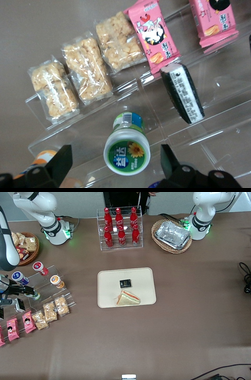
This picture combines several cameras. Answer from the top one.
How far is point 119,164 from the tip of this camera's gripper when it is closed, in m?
0.037

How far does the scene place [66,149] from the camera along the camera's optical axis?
0.126 meters

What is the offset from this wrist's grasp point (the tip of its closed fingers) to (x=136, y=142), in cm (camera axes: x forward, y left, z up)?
(1.6, -2.1, -0.2)

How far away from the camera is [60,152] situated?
120mm

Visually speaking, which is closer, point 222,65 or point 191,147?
point 222,65

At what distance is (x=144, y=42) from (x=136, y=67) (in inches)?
3.01

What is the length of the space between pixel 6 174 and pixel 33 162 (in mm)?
187

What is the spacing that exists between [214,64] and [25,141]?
1.558 ft

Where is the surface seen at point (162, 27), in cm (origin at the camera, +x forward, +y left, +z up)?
(23.7, -5.5, 10.5)

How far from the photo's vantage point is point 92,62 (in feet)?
0.892

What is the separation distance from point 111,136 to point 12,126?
0.323 metres

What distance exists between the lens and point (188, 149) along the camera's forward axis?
1.158 ft

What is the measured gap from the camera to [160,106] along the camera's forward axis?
33.3cm

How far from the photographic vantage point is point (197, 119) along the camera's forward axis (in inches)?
7.47

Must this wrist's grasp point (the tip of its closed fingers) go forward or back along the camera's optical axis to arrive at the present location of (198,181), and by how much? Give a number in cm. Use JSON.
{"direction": "back", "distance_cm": 6.4}

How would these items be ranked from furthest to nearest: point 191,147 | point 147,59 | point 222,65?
point 191,147, point 222,65, point 147,59

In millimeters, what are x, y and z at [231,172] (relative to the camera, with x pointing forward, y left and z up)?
(361, -251, -188)

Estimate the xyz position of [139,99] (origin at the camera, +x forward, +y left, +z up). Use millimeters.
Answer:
(332, -26, -11)

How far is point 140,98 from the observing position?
1.088 ft

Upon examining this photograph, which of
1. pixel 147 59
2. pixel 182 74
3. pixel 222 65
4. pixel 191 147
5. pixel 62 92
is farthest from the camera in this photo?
pixel 191 147

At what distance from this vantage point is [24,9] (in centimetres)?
30.6

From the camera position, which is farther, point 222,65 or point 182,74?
point 222,65

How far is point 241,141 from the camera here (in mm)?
342

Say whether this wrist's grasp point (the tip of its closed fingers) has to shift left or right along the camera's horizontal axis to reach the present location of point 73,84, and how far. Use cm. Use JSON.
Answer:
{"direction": "left", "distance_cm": 9.6}

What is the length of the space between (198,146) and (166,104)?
0.421ft

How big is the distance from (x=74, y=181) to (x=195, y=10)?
364mm
